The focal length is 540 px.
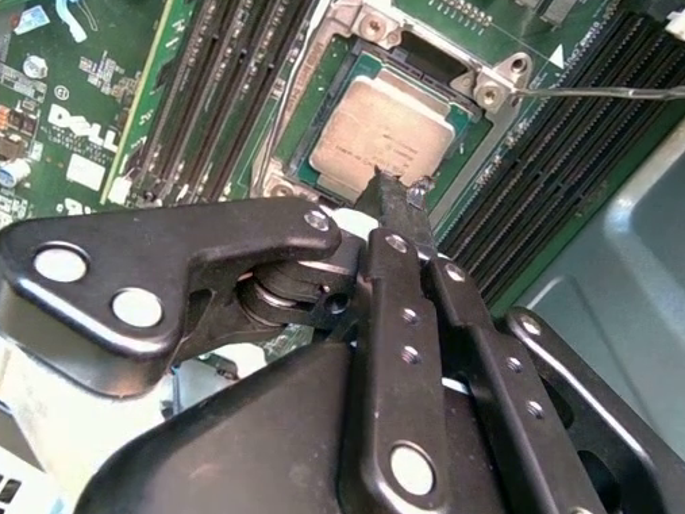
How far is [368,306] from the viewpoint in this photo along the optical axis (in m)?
0.093

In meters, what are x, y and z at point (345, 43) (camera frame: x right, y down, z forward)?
(0.001, -0.072, 0.179)

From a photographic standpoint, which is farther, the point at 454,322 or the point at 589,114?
the point at 589,114

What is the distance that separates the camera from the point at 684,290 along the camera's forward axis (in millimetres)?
167

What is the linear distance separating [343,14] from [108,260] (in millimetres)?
132

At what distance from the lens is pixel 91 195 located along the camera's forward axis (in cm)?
21.6

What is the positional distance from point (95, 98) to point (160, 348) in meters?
0.160

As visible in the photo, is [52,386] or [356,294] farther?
[356,294]

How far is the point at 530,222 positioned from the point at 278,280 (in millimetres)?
138

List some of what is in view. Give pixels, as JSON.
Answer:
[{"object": "thin wire locking lever", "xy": [614, 94]}]

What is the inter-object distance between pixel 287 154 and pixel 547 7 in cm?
10.2

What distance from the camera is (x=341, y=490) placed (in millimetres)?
62

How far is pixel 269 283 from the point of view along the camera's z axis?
0.107 metres

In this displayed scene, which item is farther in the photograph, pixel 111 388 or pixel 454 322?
pixel 454 322

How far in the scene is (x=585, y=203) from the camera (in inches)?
8.21

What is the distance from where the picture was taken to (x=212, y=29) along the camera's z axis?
175mm

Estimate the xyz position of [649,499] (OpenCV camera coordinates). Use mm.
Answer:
(50, 39, 86)

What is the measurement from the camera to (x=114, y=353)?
63 mm
